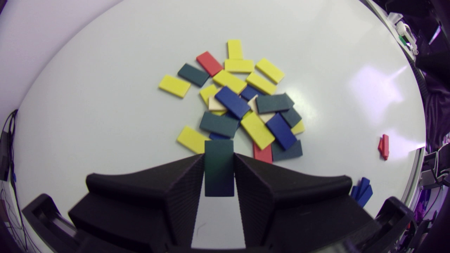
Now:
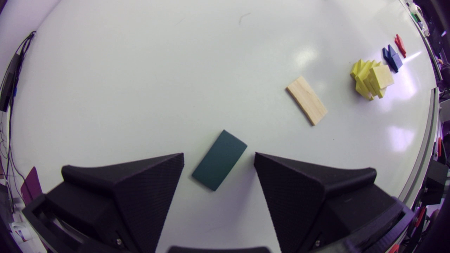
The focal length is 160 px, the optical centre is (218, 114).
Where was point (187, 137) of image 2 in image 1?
out of view
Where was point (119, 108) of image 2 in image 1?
out of view
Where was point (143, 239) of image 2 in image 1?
on the gripper
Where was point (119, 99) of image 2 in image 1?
out of view
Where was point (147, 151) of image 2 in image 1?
out of view
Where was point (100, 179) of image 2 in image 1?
on the gripper
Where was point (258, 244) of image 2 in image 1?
out of view
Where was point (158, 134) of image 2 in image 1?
out of view
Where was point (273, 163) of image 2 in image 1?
on the gripper
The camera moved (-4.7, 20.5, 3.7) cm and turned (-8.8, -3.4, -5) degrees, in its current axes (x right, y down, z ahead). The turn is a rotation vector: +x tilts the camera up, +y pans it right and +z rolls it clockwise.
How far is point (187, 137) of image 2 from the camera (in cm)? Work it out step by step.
In image 1: out of view, so can't triangulate
Depth ≈ 12.0 cm
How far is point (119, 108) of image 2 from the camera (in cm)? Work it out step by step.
In image 1: out of view, so can't triangulate
Depth ≈ 12.7 cm
